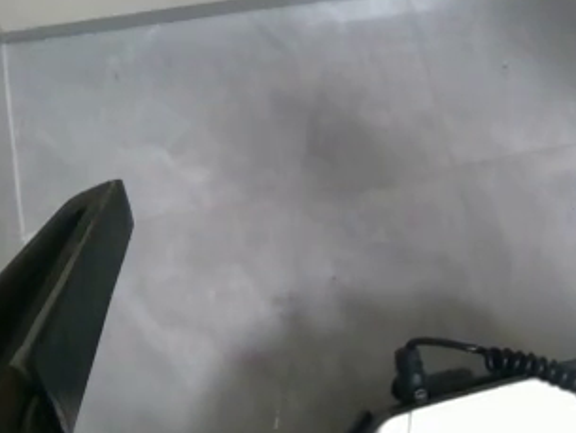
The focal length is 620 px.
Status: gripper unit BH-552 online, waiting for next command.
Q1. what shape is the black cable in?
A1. Coiled, like a spring

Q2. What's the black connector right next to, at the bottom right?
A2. The white object

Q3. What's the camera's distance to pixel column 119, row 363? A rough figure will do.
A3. About 730 millimetres

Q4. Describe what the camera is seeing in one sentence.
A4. A plain grey surface with faint seams and soft shadows, with a dark angular part at the left edge and a white object with a black coiled cable at the bottom right.

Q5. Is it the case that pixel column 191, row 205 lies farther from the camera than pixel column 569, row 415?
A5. Yes

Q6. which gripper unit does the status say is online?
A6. BH-552

